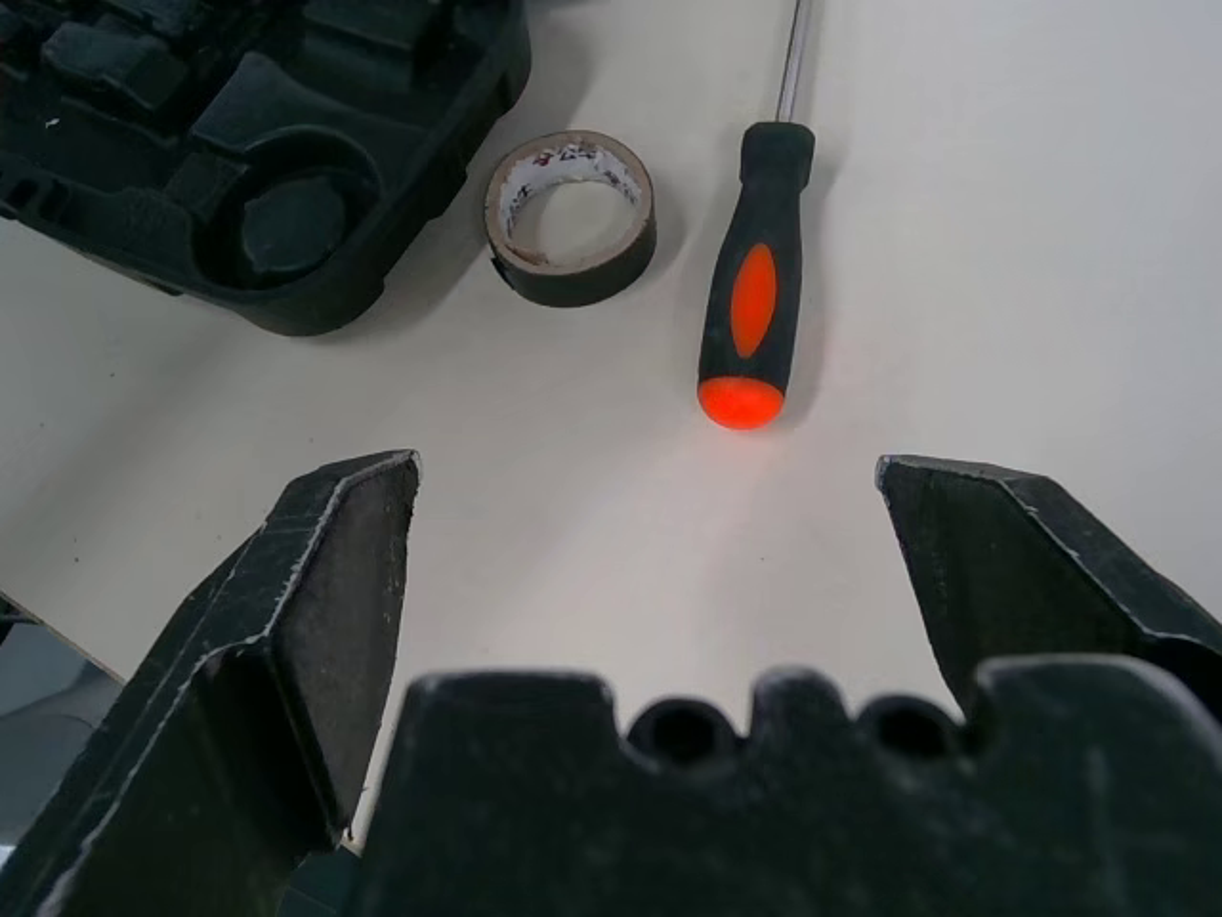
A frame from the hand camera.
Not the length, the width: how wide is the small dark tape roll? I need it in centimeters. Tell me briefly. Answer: About 5.0 cm.
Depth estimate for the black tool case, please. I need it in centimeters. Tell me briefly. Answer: The camera is 23.0 cm from the black tool case.
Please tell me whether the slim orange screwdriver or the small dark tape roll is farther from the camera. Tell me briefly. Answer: The farther one is the small dark tape roll.
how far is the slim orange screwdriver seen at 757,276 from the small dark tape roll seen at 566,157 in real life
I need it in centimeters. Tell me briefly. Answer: It comes to 7.5 cm.
